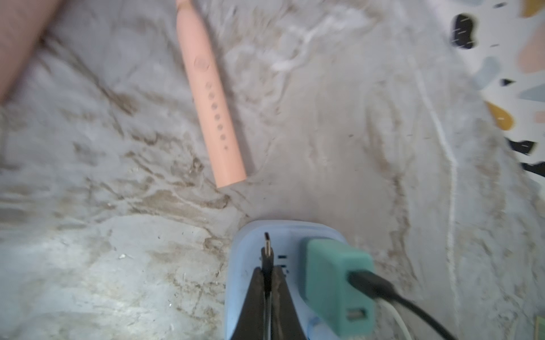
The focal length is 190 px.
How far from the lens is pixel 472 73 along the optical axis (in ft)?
0.976

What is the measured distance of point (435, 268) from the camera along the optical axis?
21.9cm

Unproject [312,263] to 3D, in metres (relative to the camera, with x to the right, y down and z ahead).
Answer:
(0.028, 0.057, 0.123)

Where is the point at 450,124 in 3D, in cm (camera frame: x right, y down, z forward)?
(23.8, -5.4, 25.0)

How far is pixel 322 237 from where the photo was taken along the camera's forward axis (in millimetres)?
149

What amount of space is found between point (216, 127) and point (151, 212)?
0.078 meters

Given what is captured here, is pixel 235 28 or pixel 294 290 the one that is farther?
pixel 235 28

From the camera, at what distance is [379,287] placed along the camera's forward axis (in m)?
0.089

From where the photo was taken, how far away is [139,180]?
145 millimetres

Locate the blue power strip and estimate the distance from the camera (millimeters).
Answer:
[242,265], 131 millimeters

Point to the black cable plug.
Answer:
(371, 284)

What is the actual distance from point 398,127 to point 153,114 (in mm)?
255

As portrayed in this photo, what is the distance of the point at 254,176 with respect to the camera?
17.0 cm

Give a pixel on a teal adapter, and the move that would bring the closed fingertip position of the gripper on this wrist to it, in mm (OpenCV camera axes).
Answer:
(336, 283), offset (35, 5, 5)

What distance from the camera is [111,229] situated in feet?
0.450

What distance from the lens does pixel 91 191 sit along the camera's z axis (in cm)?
13.6

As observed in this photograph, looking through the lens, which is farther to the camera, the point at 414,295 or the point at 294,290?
the point at 414,295

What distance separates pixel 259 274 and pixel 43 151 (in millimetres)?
165

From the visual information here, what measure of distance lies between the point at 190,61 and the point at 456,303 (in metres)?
0.367
